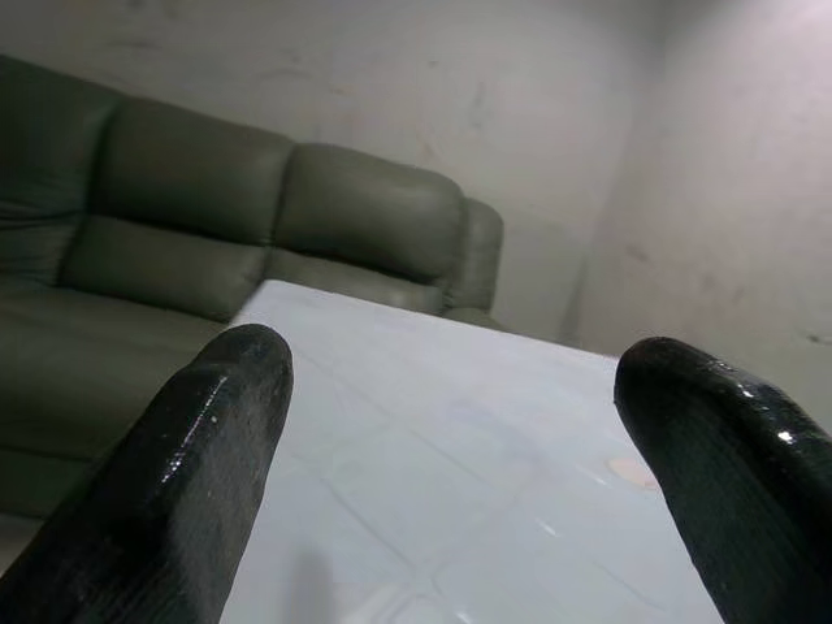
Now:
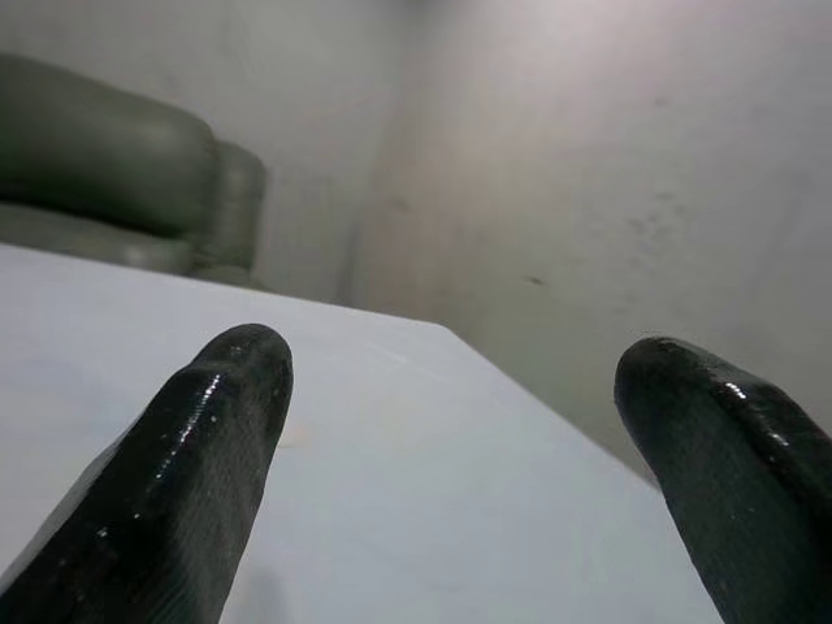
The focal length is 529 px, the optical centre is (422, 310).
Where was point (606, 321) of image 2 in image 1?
out of view
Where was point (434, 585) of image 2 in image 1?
out of view
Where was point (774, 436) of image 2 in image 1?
on the gripper
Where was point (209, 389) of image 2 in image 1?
on the gripper
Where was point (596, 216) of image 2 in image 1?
out of view
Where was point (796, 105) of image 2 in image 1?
out of view
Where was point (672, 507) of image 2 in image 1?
on the gripper
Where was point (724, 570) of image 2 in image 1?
on the gripper
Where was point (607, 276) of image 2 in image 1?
out of view
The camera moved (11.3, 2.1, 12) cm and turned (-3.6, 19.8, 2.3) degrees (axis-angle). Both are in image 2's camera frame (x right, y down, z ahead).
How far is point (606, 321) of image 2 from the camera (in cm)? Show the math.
Same point in image 1: out of view, so can't triangulate
Estimated depth: about 86.9 cm
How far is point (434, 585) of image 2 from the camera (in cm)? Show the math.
Same point in image 1: out of view, so can't triangulate
Estimated depth: about 27.1 cm
